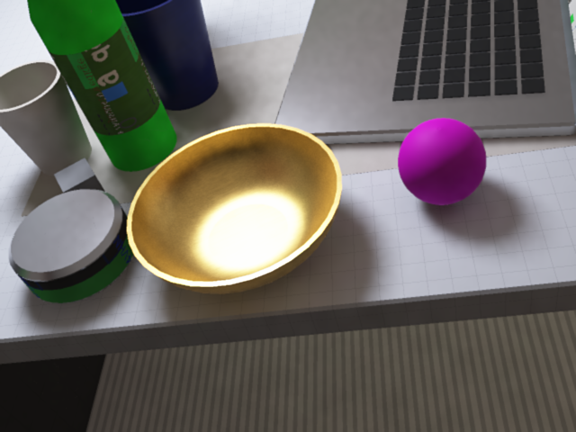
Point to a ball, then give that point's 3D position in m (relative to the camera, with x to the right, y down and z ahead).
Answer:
[442, 161], at (0.095, -0.033, 0.400)

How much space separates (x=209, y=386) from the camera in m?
1.11

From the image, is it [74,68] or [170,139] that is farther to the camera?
[170,139]

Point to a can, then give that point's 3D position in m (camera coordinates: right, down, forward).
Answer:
[72, 246], at (-0.147, 0.021, 0.444)

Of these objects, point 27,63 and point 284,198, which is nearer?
point 284,198

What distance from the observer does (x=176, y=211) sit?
1.548 feet

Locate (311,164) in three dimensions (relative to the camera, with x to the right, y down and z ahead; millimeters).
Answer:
(17, -36, 459)

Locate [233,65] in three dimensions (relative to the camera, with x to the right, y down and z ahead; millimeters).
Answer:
(-52, -143, 617)

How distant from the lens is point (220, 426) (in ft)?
3.46

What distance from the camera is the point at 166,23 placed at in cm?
51.5

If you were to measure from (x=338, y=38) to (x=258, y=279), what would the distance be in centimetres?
29.0

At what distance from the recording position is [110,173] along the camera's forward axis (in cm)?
54.7

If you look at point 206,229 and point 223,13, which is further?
point 223,13

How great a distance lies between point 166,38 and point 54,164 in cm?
14.2

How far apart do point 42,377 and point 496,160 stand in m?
0.81

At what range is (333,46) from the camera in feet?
1.90

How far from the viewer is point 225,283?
38.0 cm

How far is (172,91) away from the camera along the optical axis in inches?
22.32

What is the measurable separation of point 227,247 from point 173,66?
0.18 m
